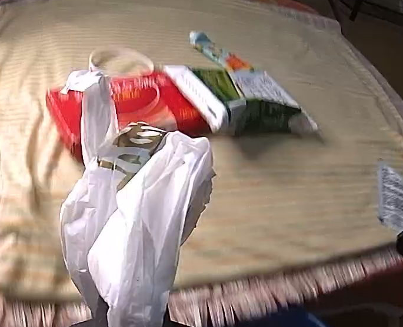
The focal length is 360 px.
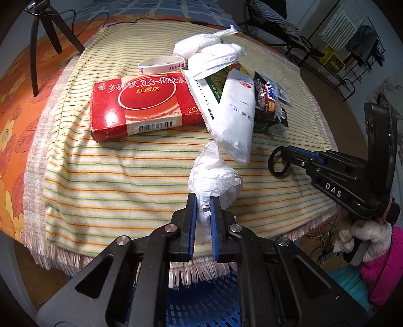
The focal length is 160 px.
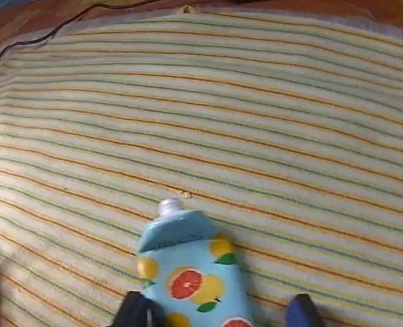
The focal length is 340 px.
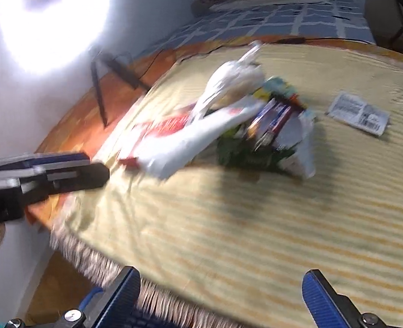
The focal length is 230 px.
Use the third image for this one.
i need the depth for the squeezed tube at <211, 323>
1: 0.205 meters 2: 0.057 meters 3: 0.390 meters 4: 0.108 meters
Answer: 4
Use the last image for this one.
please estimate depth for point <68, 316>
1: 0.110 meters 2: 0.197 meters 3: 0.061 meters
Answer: 3
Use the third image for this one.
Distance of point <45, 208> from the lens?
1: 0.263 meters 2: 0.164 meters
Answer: 2
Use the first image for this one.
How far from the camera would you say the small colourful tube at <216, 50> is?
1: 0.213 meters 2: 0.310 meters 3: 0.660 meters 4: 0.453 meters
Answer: 4
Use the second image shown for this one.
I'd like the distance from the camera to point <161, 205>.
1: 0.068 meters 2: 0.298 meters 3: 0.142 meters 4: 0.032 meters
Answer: 3
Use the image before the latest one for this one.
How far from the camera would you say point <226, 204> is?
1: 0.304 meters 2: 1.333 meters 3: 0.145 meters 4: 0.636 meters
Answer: 3
